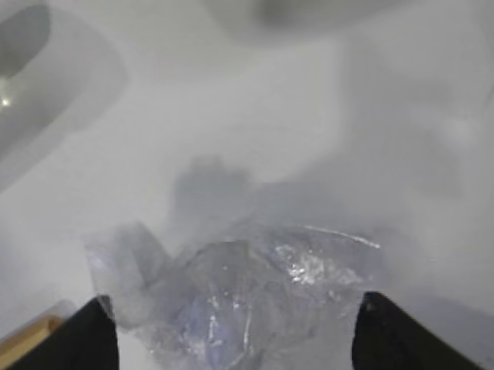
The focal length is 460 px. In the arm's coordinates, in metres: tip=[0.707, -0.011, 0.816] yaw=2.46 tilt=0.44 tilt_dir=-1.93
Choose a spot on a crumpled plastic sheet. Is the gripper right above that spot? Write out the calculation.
Crumpled plastic sheet: pixel (237, 313)
Spot straight below the gripper: (235, 303)
Offset right in the image: about 0.000 m
Offset up in the image: about -0.004 m
Image right, in the arm's axes = (cos(yaw), sin(yaw)) = (cos(2.46), sin(2.46)) = (-0.777, 0.630)
Image up, in the arm's axes = (-sin(yaw), cos(yaw)) = (-0.630, -0.777)
Move = offset right * image right + offset up * image up = 0.000 * (-0.777, 0.630) + (-0.004) * (-0.630, -0.777) = (0.003, 0.003) m
Target = tip + move = (0.707, -0.011) + (0.003, 0.003) = (0.710, -0.008) m
Length of the move = sqrt(0.003^2 + 0.003^2) = 0.004 m
Lined up (within 0.02 m)? 0.004 < 0.02, so yes
